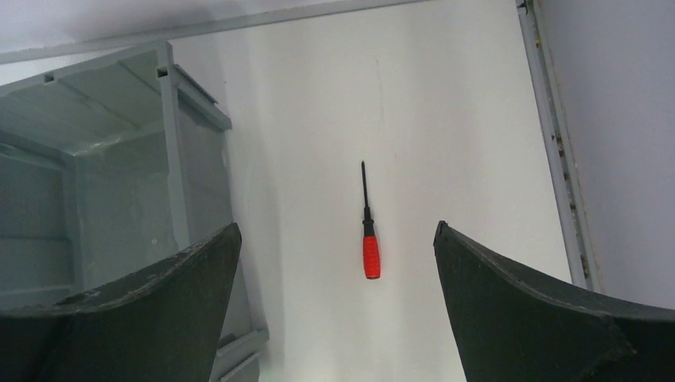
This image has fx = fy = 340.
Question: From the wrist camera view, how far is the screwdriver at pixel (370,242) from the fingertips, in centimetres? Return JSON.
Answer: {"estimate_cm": 32.2}

